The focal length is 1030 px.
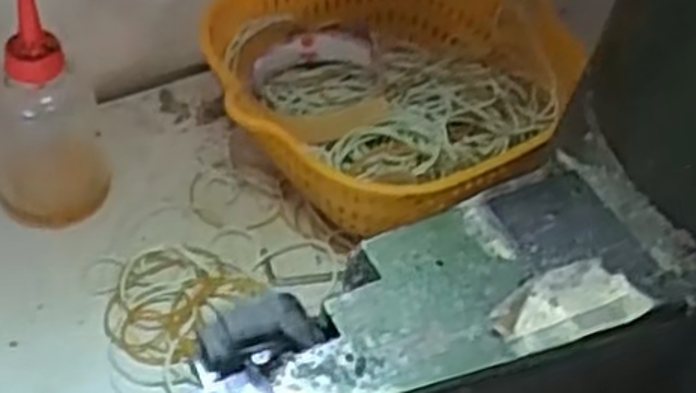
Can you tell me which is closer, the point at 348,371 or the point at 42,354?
the point at 348,371

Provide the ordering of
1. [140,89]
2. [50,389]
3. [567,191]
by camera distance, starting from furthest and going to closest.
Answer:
[140,89] → [50,389] → [567,191]

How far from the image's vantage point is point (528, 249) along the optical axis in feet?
1.26

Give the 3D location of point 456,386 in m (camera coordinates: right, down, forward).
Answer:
(0.037, 0.065, 0.353)

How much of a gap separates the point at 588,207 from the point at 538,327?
0.06 m

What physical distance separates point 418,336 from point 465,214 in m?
0.06

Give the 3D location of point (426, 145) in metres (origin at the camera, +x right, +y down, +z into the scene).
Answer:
(0.044, -0.028, 0.572)

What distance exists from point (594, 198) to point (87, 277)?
0.30 meters

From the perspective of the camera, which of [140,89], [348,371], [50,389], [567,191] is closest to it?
[348,371]

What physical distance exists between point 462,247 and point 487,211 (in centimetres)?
2.2

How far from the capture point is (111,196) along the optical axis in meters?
0.61

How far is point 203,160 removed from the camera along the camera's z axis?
2.069ft

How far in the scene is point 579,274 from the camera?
37.8 cm

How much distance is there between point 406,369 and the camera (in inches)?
13.69

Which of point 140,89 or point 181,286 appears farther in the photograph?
point 140,89

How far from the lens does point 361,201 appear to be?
0.55 meters

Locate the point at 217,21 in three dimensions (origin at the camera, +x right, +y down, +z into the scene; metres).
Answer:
(-0.078, -0.104, 0.609)

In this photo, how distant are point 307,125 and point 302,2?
125 mm

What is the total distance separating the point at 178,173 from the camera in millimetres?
624

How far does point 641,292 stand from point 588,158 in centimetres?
6.6

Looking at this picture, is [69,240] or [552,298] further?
[69,240]

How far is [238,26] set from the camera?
2.055 ft

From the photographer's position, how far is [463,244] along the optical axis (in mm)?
382
